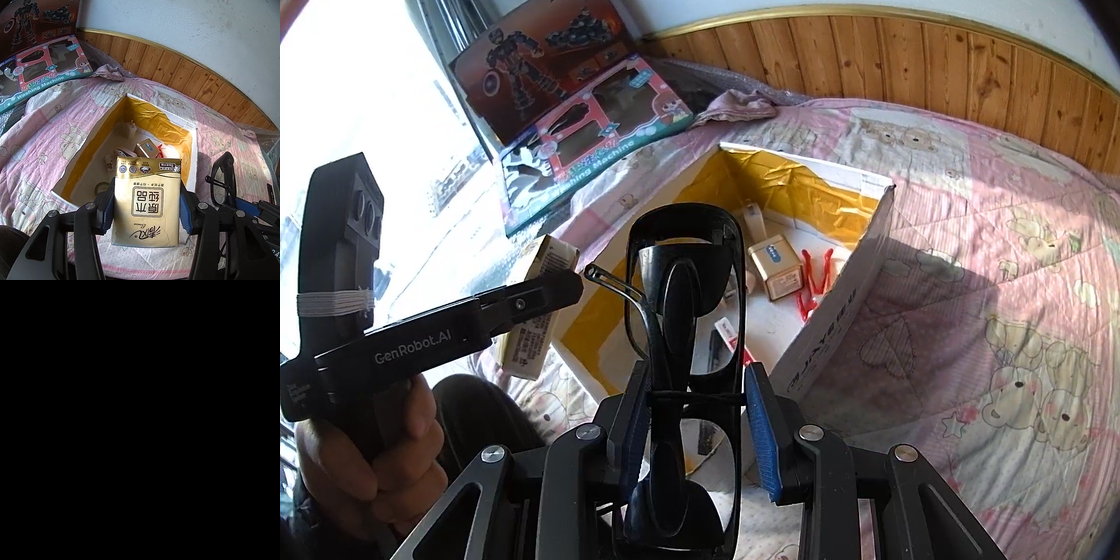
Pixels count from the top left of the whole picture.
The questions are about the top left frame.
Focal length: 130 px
Question: Can you tell how far the open box near column 193, row 155 is from the camera?
Answer: 30.4 cm.

Question: Next: the spot at pixel column 80, row 213 or the pink quilt near column 39, row 137, which is closer to the camera?
Answer: The spot at pixel column 80, row 213.

Question: farther from camera: the white charger plug near column 128, row 129 or the spot at pixel column 125, row 45?
Answer: The spot at pixel column 125, row 45.

Question: Estimate the camera's range to the spot at pixel column 137, row 87.
Answer: 63.0 cm.

Question: Guess how far the spot at pixel column 148, row 55 is from the lens.
Answer: 58.9 cm.

Question: Where along the depth axis is the spot at pixel column 155, row 109, counting from the camera?
Answer: 35.9 cm.

Question: Distance of the spot at pixel column 223, row 233 from the lens?
Answer: 27.5 cm.

Question: Camera distance of the spot at pixel column 106, row 51?
Answer: 59.8 cm.

